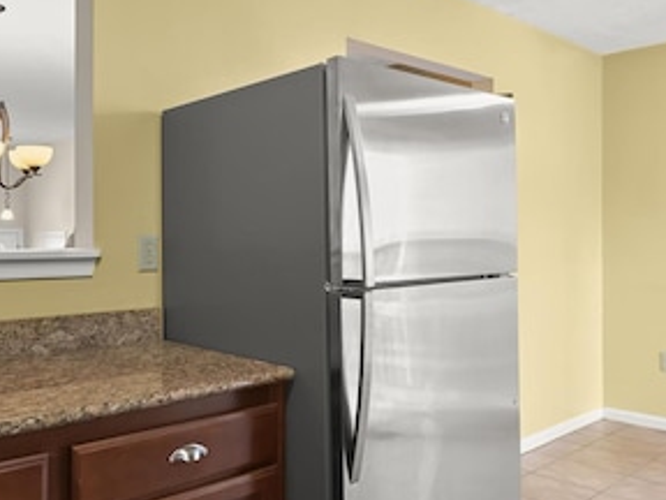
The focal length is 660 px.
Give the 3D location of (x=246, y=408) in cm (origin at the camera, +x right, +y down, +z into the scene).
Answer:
(-22, 39, 162)

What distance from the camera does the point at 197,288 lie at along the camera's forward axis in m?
1.97

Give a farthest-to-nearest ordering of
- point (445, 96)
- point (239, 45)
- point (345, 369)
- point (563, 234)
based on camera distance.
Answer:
point (563, 234)
point (239, 45)
point (445, 96)
point (345, 369)

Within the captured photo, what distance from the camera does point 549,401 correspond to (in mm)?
4161

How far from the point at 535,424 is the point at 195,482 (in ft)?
9.70

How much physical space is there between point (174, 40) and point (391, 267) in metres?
1.07

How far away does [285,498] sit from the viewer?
1.72m

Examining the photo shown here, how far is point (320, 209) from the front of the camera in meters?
1.63

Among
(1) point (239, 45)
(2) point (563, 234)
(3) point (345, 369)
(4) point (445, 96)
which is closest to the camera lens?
(3) point (345, 369)

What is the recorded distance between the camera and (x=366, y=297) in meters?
1.65

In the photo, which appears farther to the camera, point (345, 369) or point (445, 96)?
point (445, 96)

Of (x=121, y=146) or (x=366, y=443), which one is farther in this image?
(x=121, y=146)

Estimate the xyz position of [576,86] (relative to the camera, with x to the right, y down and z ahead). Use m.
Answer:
(1.46, -1.01, 4.40)

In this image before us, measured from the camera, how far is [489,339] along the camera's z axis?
208cm

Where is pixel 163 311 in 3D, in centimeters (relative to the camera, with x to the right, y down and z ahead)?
(-56, 20, 209)

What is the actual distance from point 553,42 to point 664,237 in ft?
4.49

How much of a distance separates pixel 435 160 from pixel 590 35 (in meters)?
2.79

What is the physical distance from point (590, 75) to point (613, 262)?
3.96ft

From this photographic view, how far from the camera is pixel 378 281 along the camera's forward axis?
1.68 m

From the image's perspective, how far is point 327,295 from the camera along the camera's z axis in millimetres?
1627

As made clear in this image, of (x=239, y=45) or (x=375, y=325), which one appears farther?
(x=239, y=45)

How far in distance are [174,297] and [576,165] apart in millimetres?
3122

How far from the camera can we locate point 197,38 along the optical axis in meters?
2.21
